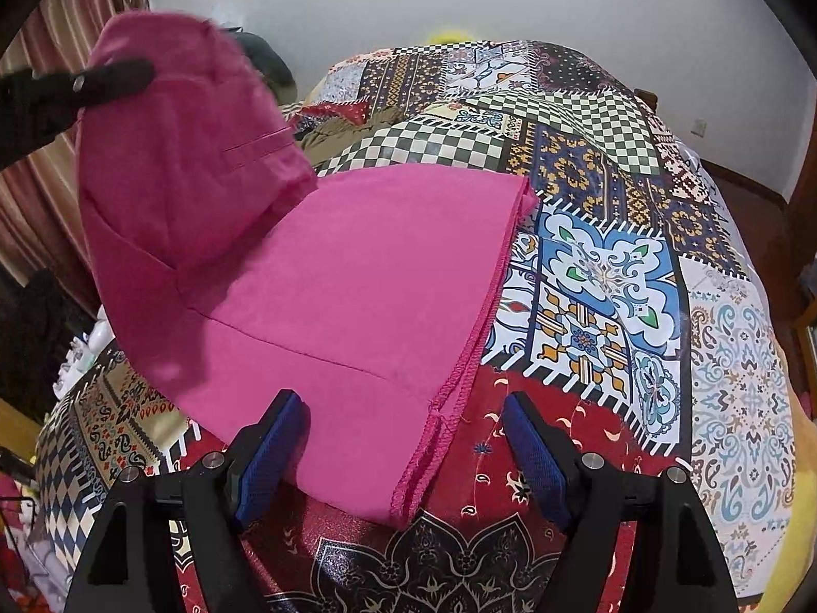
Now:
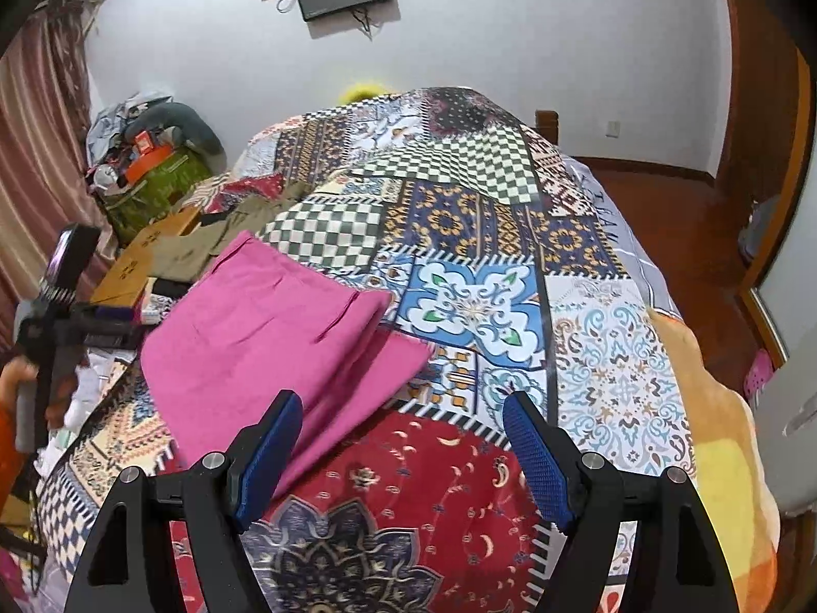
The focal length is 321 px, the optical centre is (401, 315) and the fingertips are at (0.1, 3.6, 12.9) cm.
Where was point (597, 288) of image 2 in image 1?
[726, 283]
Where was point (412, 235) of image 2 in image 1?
[538, 179]
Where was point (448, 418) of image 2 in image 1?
[611, 405]
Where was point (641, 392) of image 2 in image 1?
[764, 405]
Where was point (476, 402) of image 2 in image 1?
[631, 387]
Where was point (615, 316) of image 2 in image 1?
[745, 318]
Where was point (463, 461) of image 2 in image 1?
[620, 460]
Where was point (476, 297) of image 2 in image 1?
[606, 263]
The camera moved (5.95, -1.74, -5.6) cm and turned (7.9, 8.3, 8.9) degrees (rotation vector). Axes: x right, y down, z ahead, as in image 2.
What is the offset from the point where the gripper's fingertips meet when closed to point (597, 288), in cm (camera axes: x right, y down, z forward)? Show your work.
Match in image 1: (726, 283)
Lens distortion: too large to triangulate
Depth by eye ≈ 26.0 cm
Right of the camera ≈ 18.4 cm
Down from the camera ≈ -2.5 cm
From the fingertips = (right, down, depth) - fingertips = (18.4, -2.5, 26.0) - (0.1, 3.6, 12.9) = (18.3, -6.1, 13.1) cm
Is that point where the fingertips would close? no
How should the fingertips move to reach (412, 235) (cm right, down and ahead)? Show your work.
Match in image 1: (538, 179)
Lens distortion: too large to triangulate
Depth by eye ≈ 35.5 cm
Right of the camera ≈ 1.2 cm
Down from the camera ≈ -9.1 cm
From the fingertips = (right, down, depth) - fingertips = (1.2, -9.1, 35.5) - (0.1, 3.6, 12.9) = (1.1, -12.7, 22.6) cm
Is that point where the fingertips would close? no
